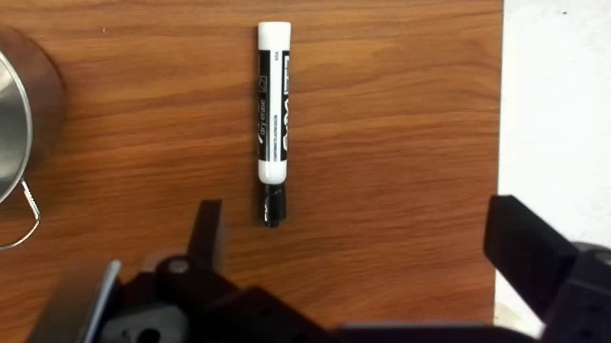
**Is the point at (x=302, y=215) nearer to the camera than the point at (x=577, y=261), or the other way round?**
The point at (x=577, y=261).

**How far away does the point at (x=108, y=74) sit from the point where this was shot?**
Around 26.9 cm.

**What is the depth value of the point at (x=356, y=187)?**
Around 31.7 cm.

